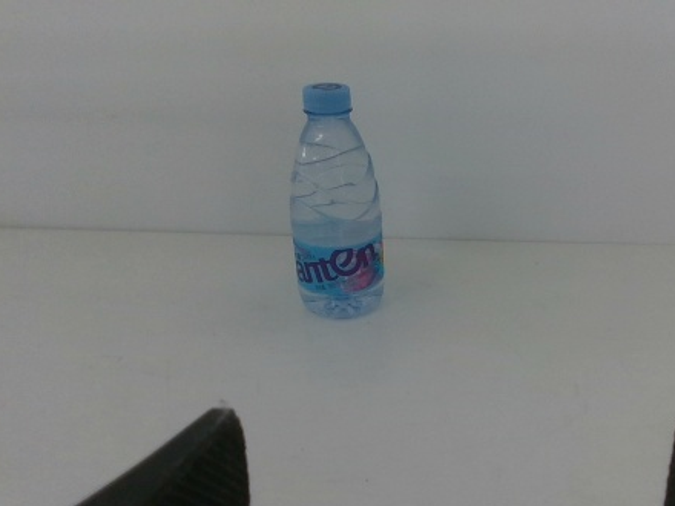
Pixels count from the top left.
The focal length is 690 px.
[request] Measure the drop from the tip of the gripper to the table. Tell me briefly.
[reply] I'd estimate 17.6 cm.
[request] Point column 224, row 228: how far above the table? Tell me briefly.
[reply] It's 0.0 cm up.
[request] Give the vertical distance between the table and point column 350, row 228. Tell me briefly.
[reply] Its height is 7.2 cm.
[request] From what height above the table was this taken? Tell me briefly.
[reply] It's 25.8 cm up.
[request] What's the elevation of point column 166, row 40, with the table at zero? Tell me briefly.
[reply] It's 17.6 cm up.
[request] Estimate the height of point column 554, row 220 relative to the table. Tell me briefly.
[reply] It's 2.3 cm up.
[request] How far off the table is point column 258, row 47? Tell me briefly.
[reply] It's 17.1 cm up.
